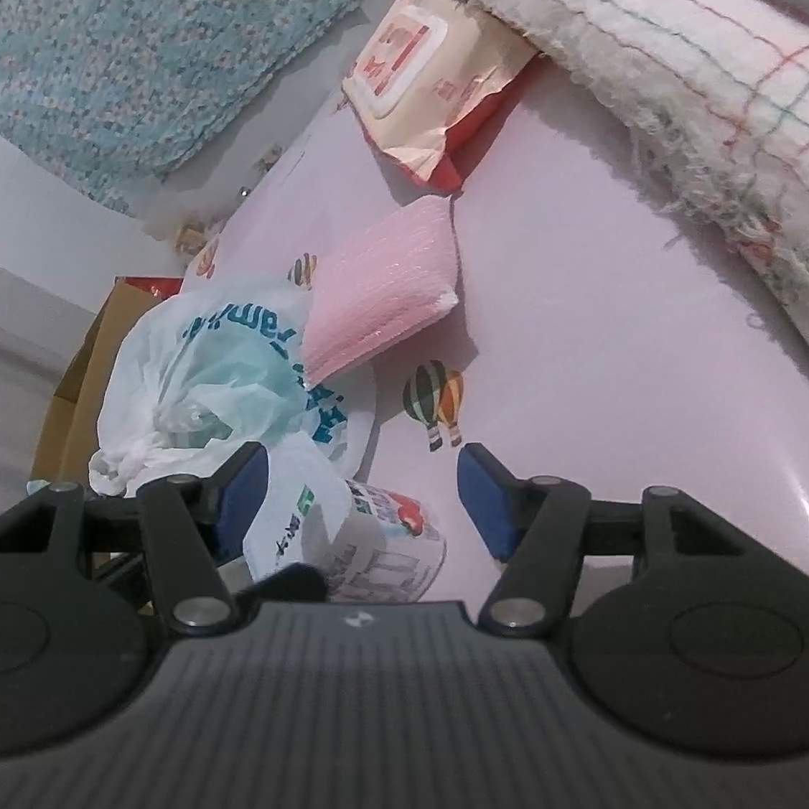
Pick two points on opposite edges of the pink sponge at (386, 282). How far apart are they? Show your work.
Actual span ≈ 8.7 cm
Edges: (304, 328), (455, 244)
Span in the image = √((455 - 304)² + (328 - 244)²) = 173 px
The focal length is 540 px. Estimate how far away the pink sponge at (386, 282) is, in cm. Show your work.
Depth = focal length · actual span / span in the image = 540 · 8.7 / 173 = 27.2 cm
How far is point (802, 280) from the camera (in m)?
0.10
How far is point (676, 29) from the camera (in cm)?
12.9
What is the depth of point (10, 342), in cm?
173.2
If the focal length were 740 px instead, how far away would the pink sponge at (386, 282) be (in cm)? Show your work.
Depth = focal length · actual span / span in the image = 740 · 8.7 / 173 = 37.2 cm
